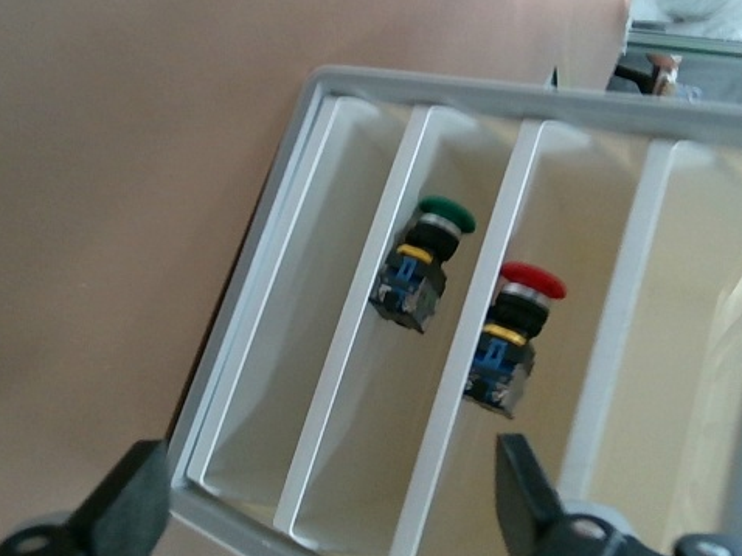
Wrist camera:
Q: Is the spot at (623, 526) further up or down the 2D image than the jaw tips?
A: down
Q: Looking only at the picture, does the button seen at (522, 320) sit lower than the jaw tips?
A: no
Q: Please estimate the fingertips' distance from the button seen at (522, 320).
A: 16.9 centimetres
